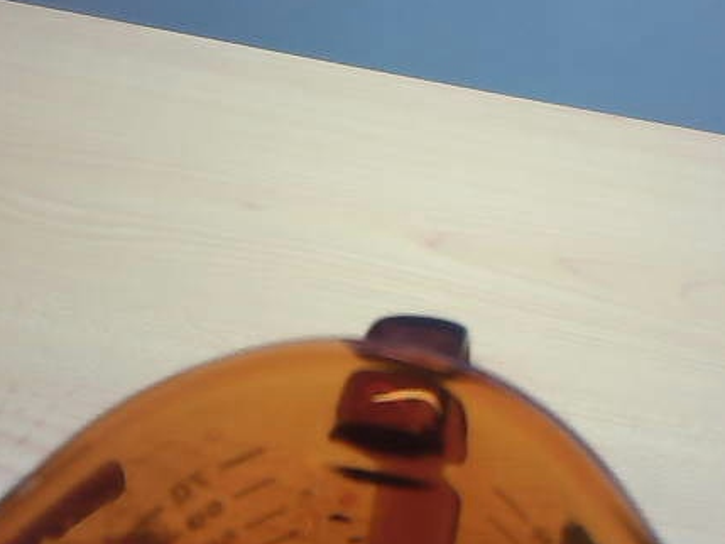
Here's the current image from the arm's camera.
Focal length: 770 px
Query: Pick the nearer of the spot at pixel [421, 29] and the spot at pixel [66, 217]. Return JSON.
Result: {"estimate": "spot at pixel [66, 217]"}
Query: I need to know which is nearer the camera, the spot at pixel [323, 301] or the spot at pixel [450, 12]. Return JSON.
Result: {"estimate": "spot at pixel [323, 301]"}
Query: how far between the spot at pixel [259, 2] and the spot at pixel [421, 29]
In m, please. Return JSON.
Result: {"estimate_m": 0.112}
